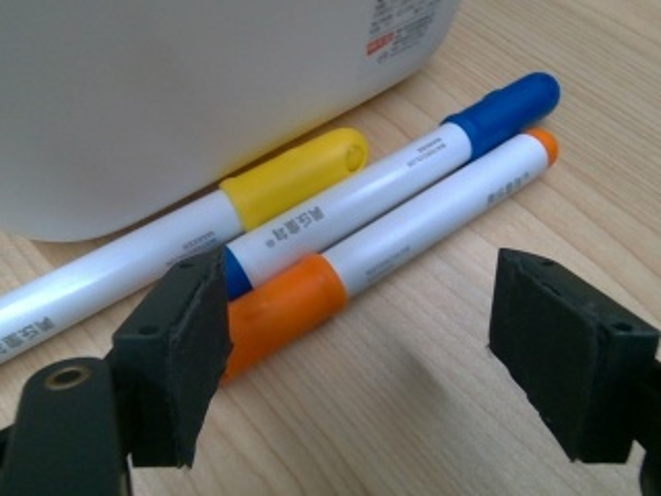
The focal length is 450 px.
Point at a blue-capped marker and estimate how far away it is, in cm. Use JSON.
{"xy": [304, 230], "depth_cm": 12.2}
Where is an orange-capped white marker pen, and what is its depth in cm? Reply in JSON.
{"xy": [277, 313], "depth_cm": 11.2}
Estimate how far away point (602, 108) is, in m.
0.17
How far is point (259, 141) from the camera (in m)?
0.13
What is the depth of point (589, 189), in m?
0.15
